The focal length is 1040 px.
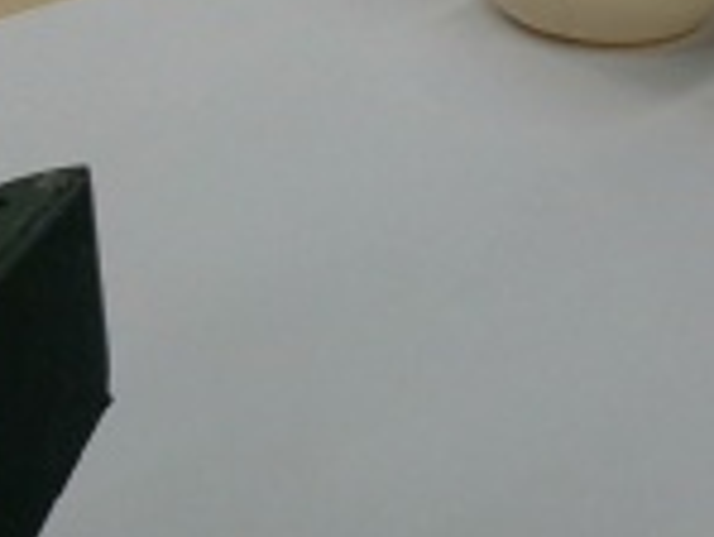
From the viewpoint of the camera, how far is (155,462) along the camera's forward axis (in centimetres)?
24.8

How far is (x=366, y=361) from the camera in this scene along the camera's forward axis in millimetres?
273

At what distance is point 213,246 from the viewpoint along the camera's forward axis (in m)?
0.312

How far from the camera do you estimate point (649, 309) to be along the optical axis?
0.286m

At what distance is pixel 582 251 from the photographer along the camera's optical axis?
1.007 feet

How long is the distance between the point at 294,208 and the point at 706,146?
0.472 feet

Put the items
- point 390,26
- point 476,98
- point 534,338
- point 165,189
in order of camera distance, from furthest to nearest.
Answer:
point 390,26 > point 476,98 > point 165,189 > point 534,338

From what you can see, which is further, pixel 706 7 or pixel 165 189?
pixel 706 7

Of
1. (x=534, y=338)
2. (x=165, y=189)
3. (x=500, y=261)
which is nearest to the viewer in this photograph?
(x=534, y=338)

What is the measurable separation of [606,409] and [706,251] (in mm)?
76

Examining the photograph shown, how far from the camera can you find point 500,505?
23.6 centimetres

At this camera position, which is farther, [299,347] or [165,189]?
[165,189]

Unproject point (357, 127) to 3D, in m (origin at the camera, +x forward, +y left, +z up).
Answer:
(0.366, 0.000, 0.050)

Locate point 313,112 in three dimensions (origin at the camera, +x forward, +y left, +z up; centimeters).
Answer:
(37.4, 1.5, 5.7)

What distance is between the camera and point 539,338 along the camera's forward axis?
0.278m

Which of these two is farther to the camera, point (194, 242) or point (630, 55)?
point (630, 55)

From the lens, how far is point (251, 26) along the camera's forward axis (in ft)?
1.414

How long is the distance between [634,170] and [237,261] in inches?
5.30

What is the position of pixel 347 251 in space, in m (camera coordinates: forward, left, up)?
(0.309, 0.002, 0.006)

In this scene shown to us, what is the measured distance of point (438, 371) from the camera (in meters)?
0.269

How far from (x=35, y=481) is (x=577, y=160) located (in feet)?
0.925

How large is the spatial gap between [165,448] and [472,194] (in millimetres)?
132

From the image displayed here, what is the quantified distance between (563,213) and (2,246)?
0.256 meters
